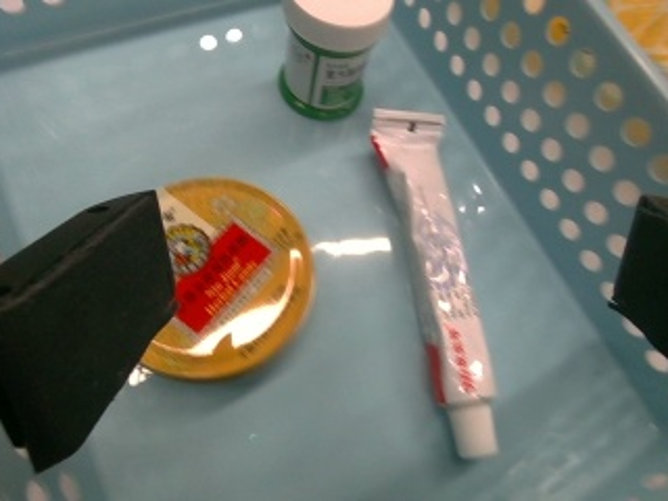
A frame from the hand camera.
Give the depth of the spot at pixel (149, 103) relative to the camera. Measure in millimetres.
202 mm
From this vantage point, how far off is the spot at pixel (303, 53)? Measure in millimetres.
176 mm
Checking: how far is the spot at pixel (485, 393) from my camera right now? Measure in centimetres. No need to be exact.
15 cm
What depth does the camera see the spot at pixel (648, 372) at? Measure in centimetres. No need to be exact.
17 cm
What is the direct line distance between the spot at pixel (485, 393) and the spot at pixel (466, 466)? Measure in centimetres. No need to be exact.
3 cm
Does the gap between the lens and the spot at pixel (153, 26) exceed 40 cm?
no
